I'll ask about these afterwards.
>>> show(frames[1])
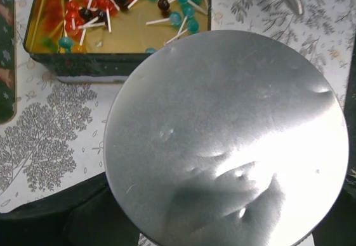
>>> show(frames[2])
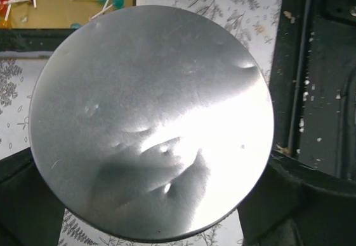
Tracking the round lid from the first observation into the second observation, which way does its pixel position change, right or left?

Left.

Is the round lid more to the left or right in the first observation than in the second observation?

Right.

